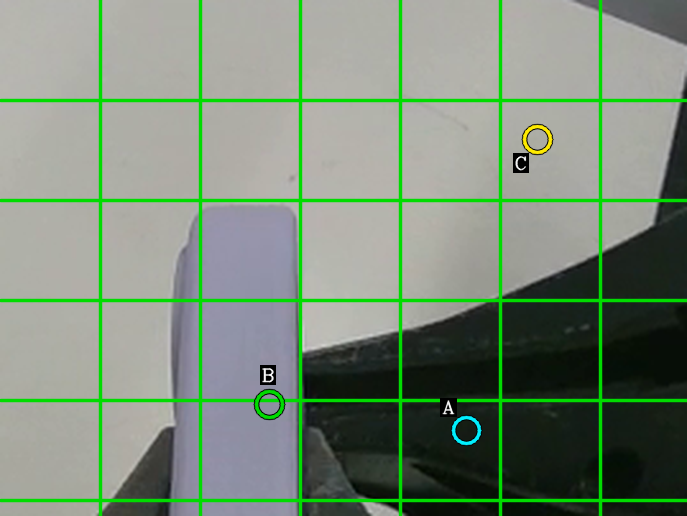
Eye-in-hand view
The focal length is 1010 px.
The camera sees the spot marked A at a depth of 15.3cm.
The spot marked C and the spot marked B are 44.4cm apart.
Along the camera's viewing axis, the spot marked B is 9.5cm out.
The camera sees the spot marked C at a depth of 52.0cm.
